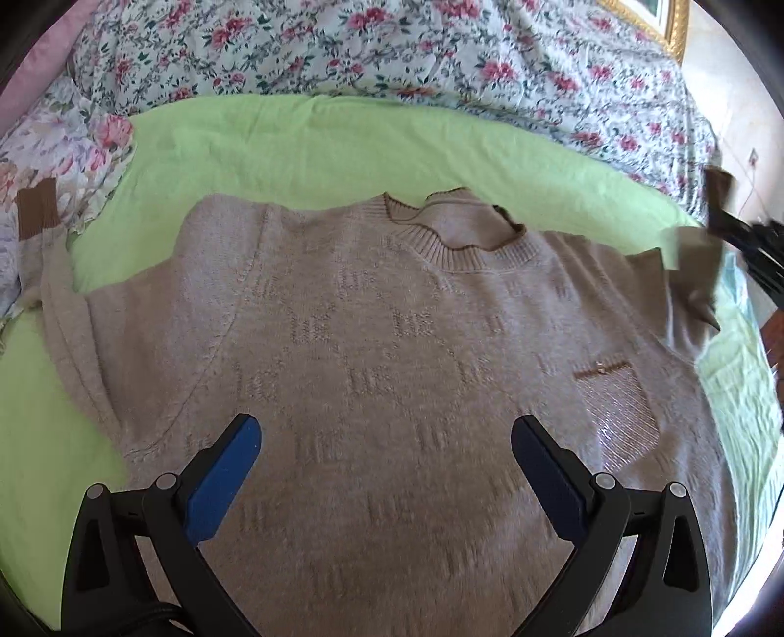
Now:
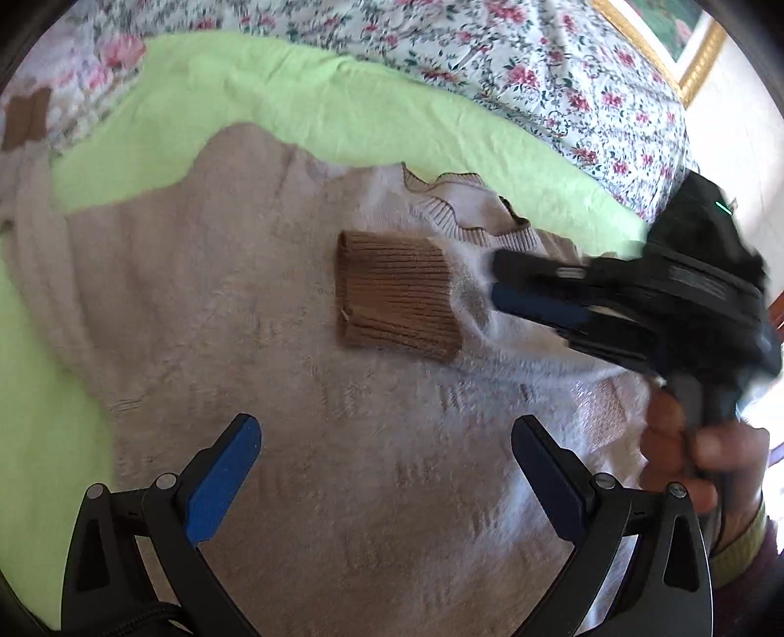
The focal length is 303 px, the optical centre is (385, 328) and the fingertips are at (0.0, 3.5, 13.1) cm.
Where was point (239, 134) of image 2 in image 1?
[209, 206]
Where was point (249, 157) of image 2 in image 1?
[221, 226]
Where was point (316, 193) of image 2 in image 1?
[294, 245]
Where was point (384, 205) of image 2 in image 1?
[360, 244]
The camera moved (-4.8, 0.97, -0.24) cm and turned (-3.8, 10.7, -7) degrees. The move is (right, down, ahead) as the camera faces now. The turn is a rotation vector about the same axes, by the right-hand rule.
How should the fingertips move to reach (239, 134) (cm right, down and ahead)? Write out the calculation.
Same point in image 1: (209, 206)
Lens distortion: significant, but it mostly cancels in the depth
Without the rotation = (209, 206) rotated by (3.8, -10.7, 7) degrees = (136, 134)
Parallax in x = 136 − 239 = -103 px
Pixels from centre = 136 − 385 = -249 px
Depth = (focal length × move right − pixels from centre × move ahead) / parallax = (303 × (-4.8) − (-249) × (-0.24)) / (-103) = (-1454.4 − 59.76) / (-103) = -1514.16 / (-103) = 14.7 cm
Right of the camera ≈ -9.3 cm
Down from the camera ≈ -12.3 cm
Offset = (right, down, depth) − fingertips = (-9.3, -12.3, 14.7) − (0.0, 3.5, 13.1) = (-9.3, -15.8, 1.6) cm
Between the fingers? no
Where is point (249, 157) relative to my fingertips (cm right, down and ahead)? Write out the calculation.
Same point in image 1: (221, 226)
Lens distortion: significant, but it mostly cancels in the depth
Without the rotation = (221, 226) rotated by (3.8, -10.7, 7) degrees = (150, 161)
Parallax in x = 150 − 249 = -99 px
Pixels from centre = 150 − 385 = -235 px
Depth = (focal length × move right − pixels from centre × move ahead) / parallax = (303 × (-4.8) − (-235) × (-0.24)) / (-99) = (-1454.4 − 56.4) / (-99) = -1510.8 / (-99) = 15.3 cm
Right of the camera ≈ -8.5 cm
Down from the camera ≈ -10.6 cm
Offset = (right, down, depth) − fingertips = (-8.5, -10.6, 15.3) − (0.0, 3.5, 13.1) = (-8.5, -14.1, 2.2) cm
Between the fingers? no
